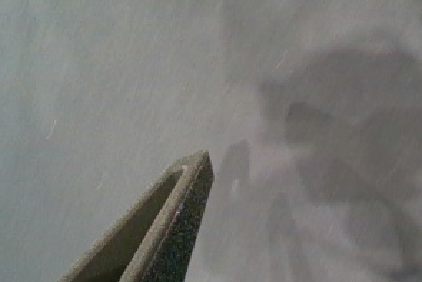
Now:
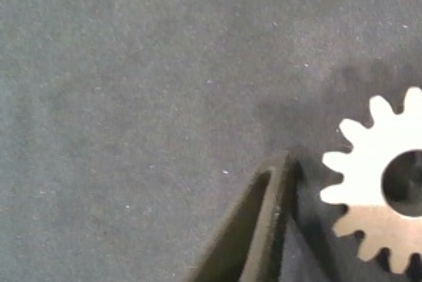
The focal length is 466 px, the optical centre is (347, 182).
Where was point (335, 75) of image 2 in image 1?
out of view
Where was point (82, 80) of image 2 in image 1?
out of view
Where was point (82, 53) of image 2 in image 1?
out of view
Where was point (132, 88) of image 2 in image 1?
out of view
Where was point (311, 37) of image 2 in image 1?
out of view
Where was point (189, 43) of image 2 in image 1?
out of view
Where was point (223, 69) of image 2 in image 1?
out of view
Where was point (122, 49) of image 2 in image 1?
out of view
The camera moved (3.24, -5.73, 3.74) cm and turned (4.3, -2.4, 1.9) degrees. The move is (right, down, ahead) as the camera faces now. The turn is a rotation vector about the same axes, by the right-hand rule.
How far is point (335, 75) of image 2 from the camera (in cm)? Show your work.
In image 1: out of view, so can't triangulate
Depth: about 12.4 cm
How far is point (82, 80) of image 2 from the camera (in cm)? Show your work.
In image 1: out of view, so can't triangulate
Depth: about 12.5 cm
